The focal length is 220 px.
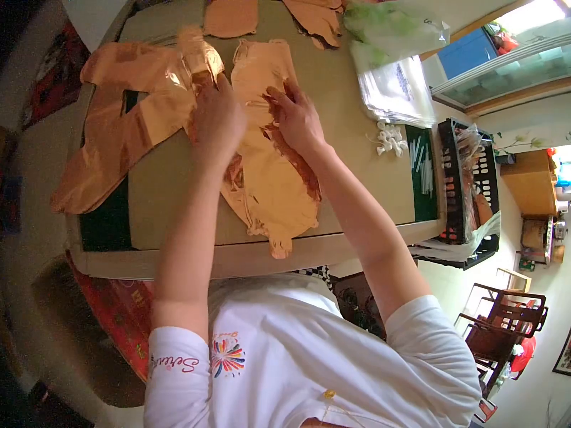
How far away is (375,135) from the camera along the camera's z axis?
441 millimetres

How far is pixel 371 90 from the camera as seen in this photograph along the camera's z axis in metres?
0.40

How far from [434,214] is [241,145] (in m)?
0.49

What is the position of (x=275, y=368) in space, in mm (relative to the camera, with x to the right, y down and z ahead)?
(-18, 187, 218)

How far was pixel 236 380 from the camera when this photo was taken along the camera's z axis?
0.18 metres

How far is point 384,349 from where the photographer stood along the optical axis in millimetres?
210

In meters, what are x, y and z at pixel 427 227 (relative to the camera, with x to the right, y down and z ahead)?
(0.368, 0.035, 0.484)

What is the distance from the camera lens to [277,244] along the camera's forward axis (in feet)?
1.23

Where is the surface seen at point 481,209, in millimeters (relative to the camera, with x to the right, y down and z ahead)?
(732, -16, 581)

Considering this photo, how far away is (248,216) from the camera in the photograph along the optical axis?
1.187ft

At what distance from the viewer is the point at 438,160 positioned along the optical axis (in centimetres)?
48.2

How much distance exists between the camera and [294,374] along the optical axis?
212 mm

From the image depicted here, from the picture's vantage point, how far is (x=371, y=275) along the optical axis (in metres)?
0.30
